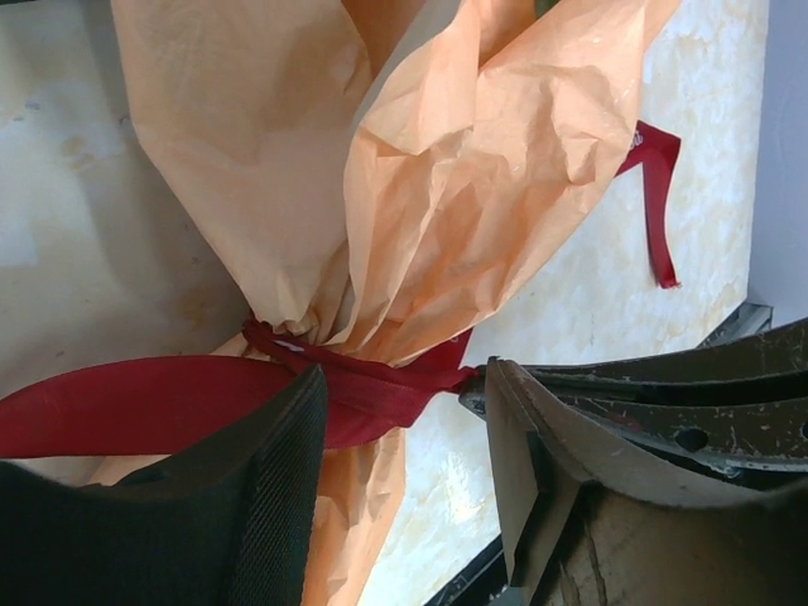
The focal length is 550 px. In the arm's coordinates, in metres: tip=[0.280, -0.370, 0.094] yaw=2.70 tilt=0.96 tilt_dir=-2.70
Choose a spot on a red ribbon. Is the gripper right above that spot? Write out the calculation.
Red ribbon: at (138, 407)
Where the gripper would land: (376, 361)
Error right in the picture ≈ -0.060 m
Error up in the picture ≈ -0.007 m
Picture right, in the arm's axes = (cos(yaw), sin(yaw)) = (cos(2.70), sin(2.70)) = (-0.904, 0.427)
Picture up, in the arm's axes = (-sin(yaw), cos(yaw)) = (-0.427, -0.904)
Move = error right × picture right + error up × picture up = -0.060 × (-0.904, 0.427) + (-0.007) × (-0.427, -0.904) = (0.057, -0.019) m
Target = tip + move = (0.280, -0.370) + (0.057, -0.019) = (0.337, -0.389) m
Length of the move = √(0.057² + (-0.019)²) = 0.060 m
Lined up (within 0.02 m)? 0.060 ≥ 0.02, so no
